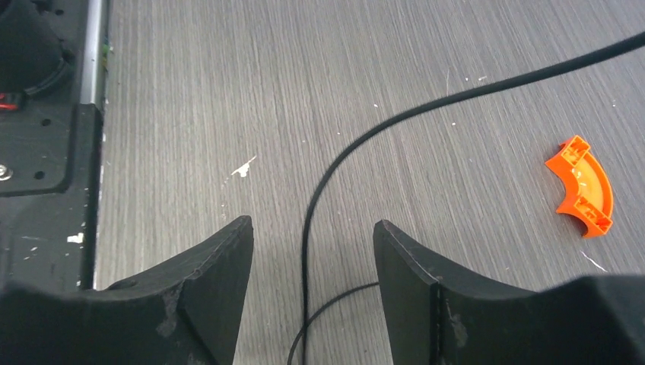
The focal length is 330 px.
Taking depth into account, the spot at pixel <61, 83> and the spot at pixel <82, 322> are 11 inches apart.
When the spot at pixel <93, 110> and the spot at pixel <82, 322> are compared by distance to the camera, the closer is the spot at pixel <82, 322>.
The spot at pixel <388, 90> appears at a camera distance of 12 inches.
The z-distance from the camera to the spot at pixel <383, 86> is 12 inches.
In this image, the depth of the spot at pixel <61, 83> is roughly 10 inches.
